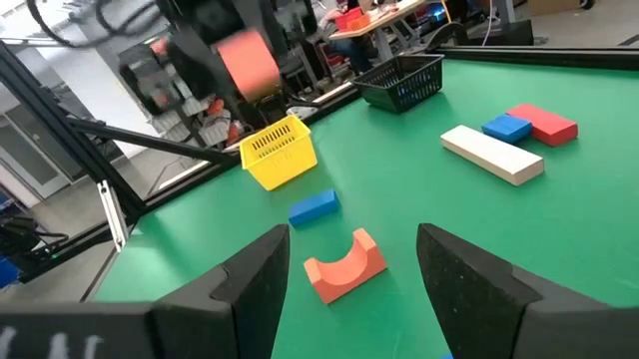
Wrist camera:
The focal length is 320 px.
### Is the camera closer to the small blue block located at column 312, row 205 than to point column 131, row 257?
Yes.

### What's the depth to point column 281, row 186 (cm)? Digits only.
51.4

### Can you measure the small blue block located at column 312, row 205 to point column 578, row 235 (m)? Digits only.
0.253

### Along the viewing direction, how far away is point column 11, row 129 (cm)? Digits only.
357.9

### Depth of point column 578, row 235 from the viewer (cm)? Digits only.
22.6

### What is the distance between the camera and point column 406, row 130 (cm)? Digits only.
48.7

